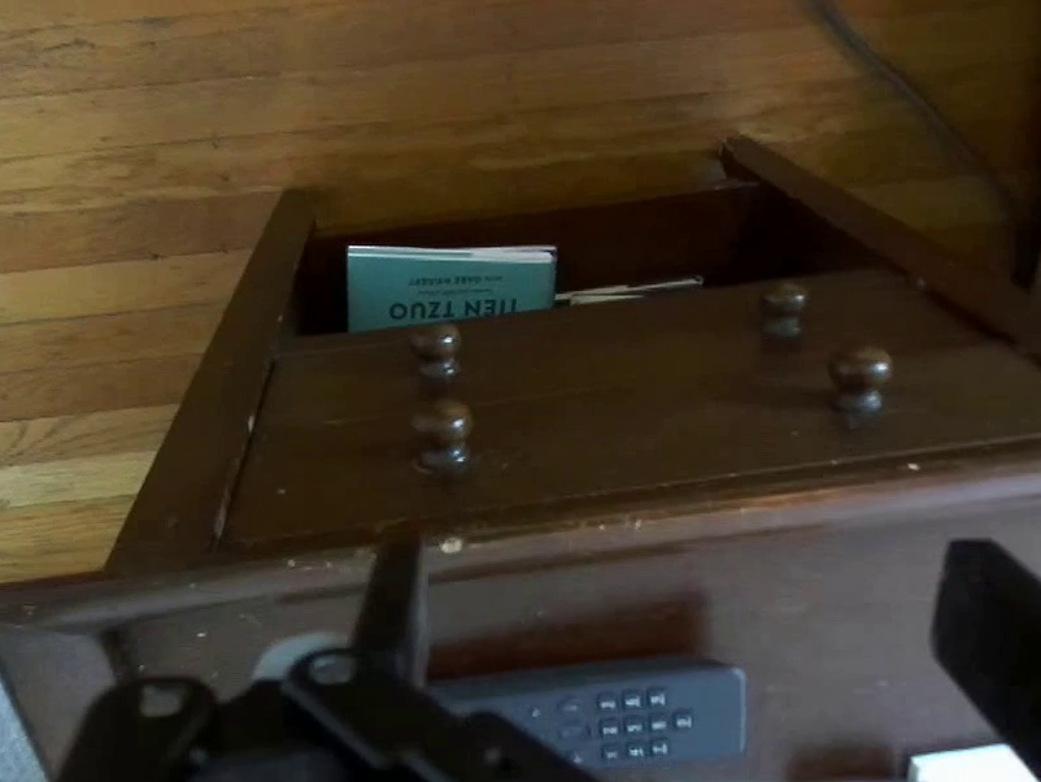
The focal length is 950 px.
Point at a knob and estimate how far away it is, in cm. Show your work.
Location: (862, 368)
Edges: (860, 347), (860, 413)
Span in pixels = 413 − 347 = 66 px
Actual span ≈ 2.9 cm
Depth = focal length × actual span ÷ span in pixels = 950 × 2.9 ÷ 66 = 41.7 cm
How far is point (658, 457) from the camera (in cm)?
40.0
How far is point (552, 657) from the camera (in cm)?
37.6
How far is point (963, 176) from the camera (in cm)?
97.1
